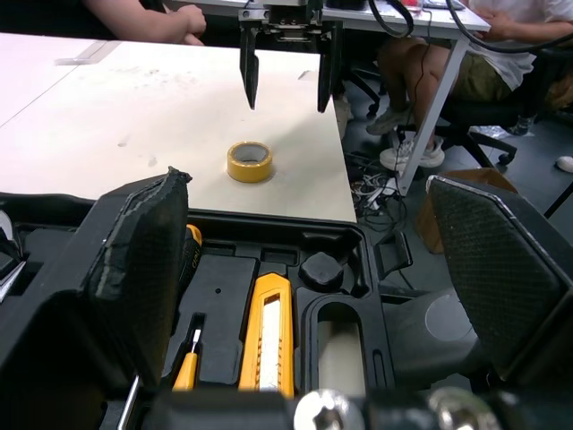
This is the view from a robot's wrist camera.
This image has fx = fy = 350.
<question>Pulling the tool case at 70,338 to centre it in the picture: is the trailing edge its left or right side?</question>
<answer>left</answer>
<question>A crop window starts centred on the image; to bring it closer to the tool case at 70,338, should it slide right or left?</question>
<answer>left</answer>
